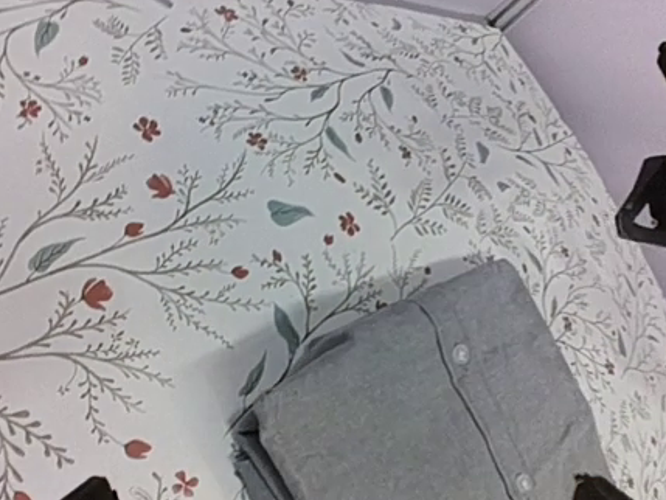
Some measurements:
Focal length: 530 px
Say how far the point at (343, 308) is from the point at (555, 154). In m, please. 0.428 m
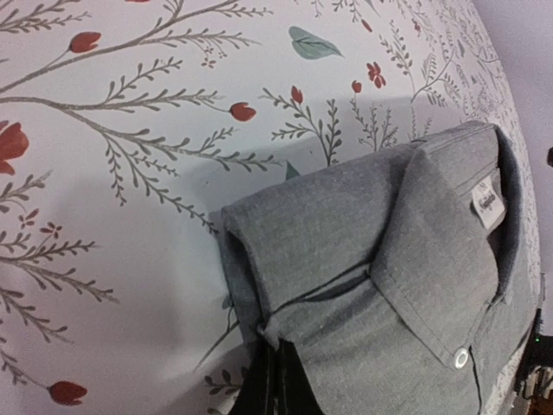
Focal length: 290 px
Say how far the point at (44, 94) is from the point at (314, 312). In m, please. 0.109 m
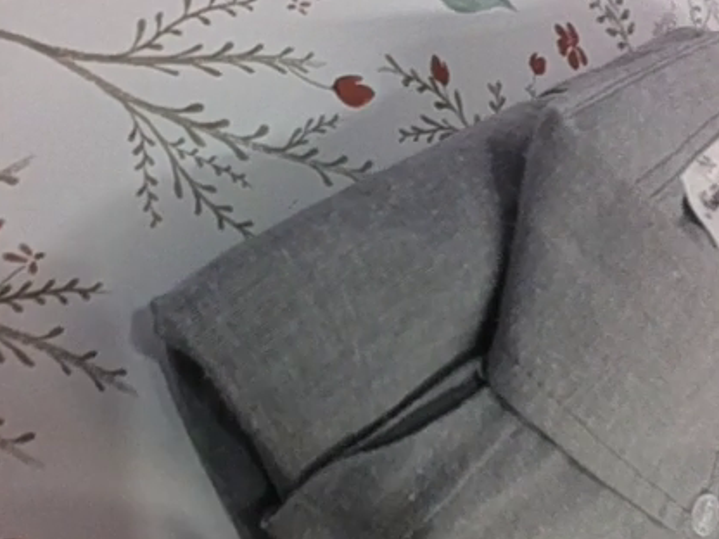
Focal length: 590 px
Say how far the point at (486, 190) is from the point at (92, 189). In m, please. 0.068 m
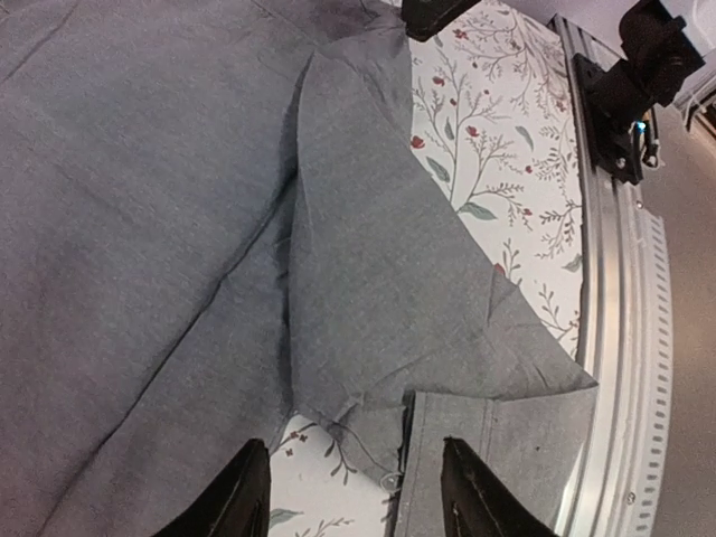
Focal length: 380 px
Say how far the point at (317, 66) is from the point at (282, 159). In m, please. 0.091 m
